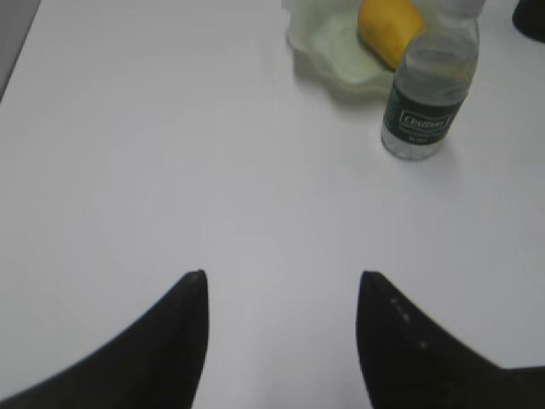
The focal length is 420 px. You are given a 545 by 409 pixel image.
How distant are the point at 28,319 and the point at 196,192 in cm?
17.3

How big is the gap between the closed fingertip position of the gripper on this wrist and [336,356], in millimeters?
232

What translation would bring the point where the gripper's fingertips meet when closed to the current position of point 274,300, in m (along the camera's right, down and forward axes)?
(-0.001, 0.061, 0.230)

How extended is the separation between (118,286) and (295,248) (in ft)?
0.511

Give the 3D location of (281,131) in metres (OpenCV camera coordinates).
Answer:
(0.009, -0.062, 0.448)

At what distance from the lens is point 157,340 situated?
0.081 metres

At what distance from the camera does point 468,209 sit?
1.292ft

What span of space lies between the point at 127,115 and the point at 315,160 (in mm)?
214

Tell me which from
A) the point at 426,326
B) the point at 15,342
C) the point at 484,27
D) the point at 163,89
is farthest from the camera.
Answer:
the point at 484,27

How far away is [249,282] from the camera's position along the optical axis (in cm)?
35.9

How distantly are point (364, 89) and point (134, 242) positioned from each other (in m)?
0.291

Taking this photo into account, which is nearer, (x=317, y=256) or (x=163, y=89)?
(x=317, y=256)

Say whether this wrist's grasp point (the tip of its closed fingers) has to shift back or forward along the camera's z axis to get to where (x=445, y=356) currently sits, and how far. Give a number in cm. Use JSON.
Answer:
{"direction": "back", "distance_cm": 4.5}

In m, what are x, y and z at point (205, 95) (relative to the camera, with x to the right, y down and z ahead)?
(-0.076, -0.107, 0.478)

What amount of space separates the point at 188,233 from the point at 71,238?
4.16 inches

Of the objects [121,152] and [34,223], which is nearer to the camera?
[34,223]

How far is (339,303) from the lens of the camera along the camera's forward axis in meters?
0.348

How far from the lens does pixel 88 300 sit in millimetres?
353

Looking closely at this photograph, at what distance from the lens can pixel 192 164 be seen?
42.6 centimetres

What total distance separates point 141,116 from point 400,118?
273 millimetres

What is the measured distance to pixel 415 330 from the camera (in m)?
0.085

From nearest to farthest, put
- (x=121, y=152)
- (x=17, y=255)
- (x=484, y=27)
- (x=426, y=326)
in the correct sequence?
(x=426, y=326)
(x=17, y=255)
(x=121, y=152)
(x=484, y=27)

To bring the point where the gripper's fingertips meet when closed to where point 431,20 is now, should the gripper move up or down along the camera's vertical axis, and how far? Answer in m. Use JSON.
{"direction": "up", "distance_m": 0.162}

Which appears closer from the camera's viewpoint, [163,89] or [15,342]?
[15,342]

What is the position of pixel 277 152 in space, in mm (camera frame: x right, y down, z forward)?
(5, -38, 433)

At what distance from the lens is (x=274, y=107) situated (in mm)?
466

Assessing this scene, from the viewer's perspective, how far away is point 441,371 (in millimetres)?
71
